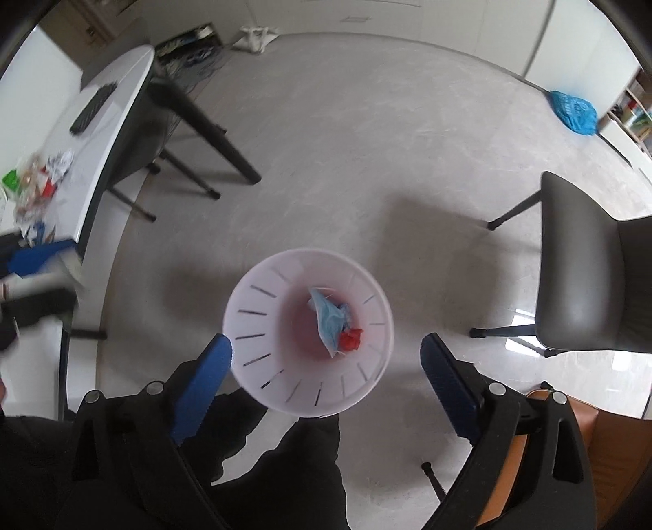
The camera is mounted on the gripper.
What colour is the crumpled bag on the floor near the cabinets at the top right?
The bag is bright blue.
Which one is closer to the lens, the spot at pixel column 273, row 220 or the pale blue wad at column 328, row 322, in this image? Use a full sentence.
Of the pale blue wad at column 328, row 322 and the spot at pixel column 273, row 220, the one nearer the lens is the pale blue wad at column 328, row 322.
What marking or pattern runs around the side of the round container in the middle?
A ring of narrow slots
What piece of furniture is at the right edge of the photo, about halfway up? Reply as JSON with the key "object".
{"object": "chair"}
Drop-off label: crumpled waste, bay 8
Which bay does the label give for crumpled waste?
Bay 8
